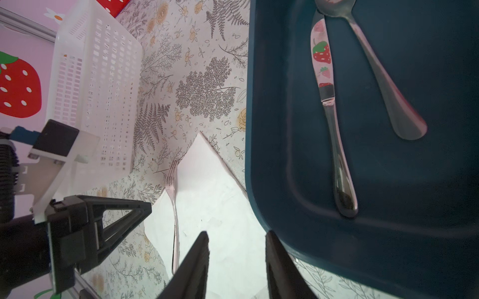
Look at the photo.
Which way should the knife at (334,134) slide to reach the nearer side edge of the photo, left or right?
Right.
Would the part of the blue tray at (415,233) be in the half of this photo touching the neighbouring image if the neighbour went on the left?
No.
